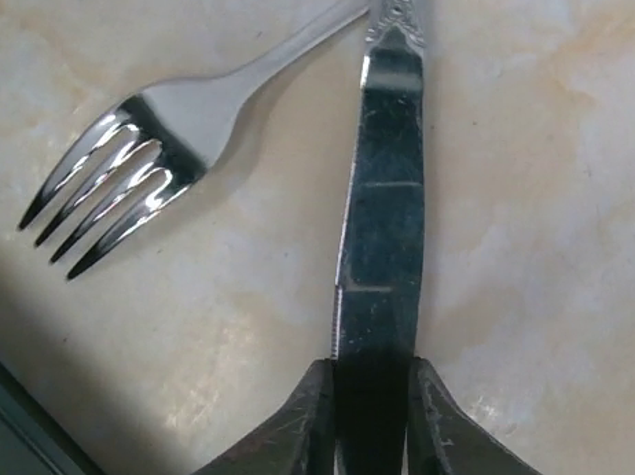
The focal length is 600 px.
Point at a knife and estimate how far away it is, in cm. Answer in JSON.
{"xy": [380, 256], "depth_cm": 13.9}
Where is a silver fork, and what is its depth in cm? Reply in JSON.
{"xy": [161, 136], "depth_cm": 13.6}
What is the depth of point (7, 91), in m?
0.133
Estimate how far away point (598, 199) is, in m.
0.151
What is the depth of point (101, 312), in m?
0.142
